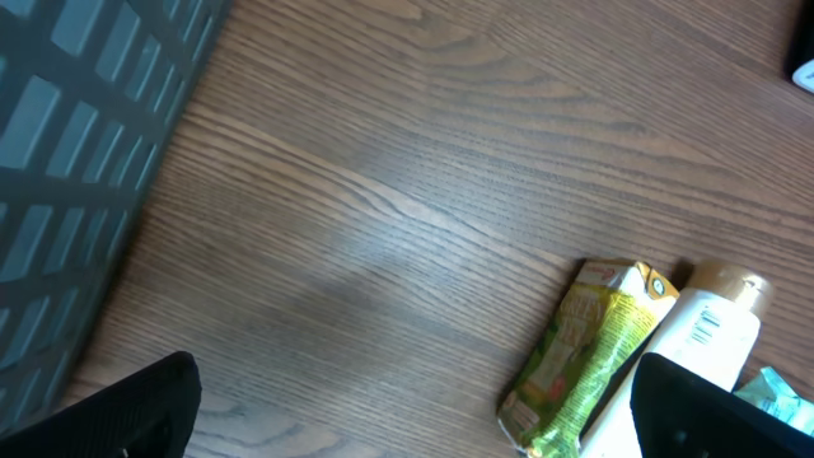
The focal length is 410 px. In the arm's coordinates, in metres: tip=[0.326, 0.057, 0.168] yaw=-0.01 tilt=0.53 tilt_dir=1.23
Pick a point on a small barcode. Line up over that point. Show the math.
Small barcode: at (707, 325)
Spot straight below the gripper: (356, 293)
Gap right in the picture: about 0.226 m
Gap up in the picture: about -0.020 m
Picture right, in the arm's axes = (cos(yaw), sin(yaw)) = (cos(-0.01), sin(-0.01)) = (1.000, -0.010)
Picture up, in the arm's axes = (-sin(yaw), cos(yaw)) = (0.010, 1.000)
Move = gap right * picture right + gap up * picture up = 0.226 * (1.000, -0.010) + (-0.020) * (0.010, 1.000) = (0.226, -0.022) m
Target = tip + move = (0.326, 0.057) + (0.226, -0.022) = (0.552, 0.035) m
Distance to move = sqrt(0.226^2 + (-0.022)^2) = 0.227 m
Lined up to begin with (within 0.02 m)? 0.227 >= 0.02, so no
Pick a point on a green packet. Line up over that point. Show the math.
Green packet: at (617, 303)
Spot straight below the gripper: (356, 293)
Gap right in the picture: about 0.149 m
Gap up in the picture: about -0.002 m
Picture right, in the arm's axes = (cos(yaw), sin(yaw)) = (cos(-0.01), sin(-0.01)) = (1.000, -0.010)
Picture up, in the arm's axes = (-sin(yaw), cos(yaw)) = (0.010, 1.000)
Move = gap right * picture right + gap up * picture up = 0.149 * (1.000, -0.010) + (-0.002) * (0.010, 1.000) = (0.149, -0.003) m
Target = tip + move = (0.326, 0.057) + (0.149, -0.003) = (0.475, 0.054) m
Distance to move = sqrt(0.149^2 + (-0.003)^2) = 0.149 m
Lined up to begin with (within 0.02 m)? 0.149 >= 0.02, so no
